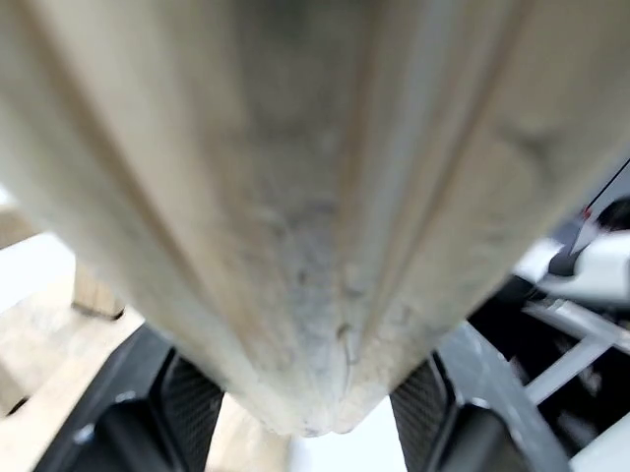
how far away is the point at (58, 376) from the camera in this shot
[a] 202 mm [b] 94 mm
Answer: a
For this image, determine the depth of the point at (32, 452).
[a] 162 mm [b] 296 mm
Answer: a
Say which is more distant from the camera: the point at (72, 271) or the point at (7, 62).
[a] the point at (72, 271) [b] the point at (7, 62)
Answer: a
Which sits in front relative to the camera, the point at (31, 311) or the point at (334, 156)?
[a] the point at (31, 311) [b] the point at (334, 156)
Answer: b
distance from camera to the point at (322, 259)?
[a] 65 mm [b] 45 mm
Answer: b
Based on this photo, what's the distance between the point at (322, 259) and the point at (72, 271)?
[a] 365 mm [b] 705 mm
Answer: a
